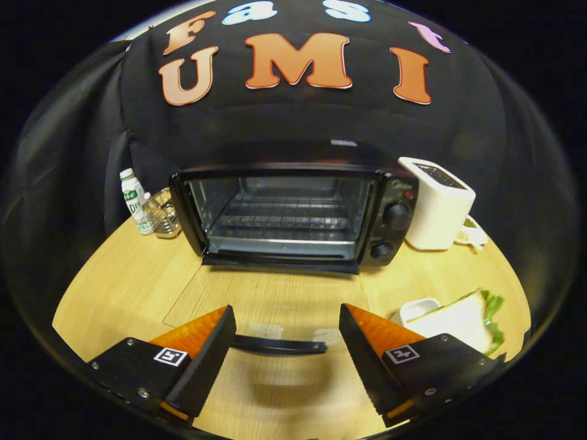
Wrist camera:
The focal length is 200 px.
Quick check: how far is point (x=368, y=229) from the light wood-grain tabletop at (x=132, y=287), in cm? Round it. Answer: A straight line from point (x=368, y=229) to the light wood-grain tabletop at (x=132, y=287) would be 41 centimetres long.
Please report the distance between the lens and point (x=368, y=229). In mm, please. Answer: In camera coordinates, point (x=368, y=229) has a depth of 255 millimetres.
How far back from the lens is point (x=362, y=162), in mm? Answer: In this image, the depth of point (x=362, y=162) is roughly 238 millimetres.
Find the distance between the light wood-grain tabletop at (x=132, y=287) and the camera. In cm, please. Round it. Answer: The light wood-grain tabletop at (x=132, y=287) appears at a camera distance of 26 centimetres.
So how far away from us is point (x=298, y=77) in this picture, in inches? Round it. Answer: From the viewpoint of this photo, point (x=298, y=77) is 19 inches away.
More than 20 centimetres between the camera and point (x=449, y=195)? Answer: yes
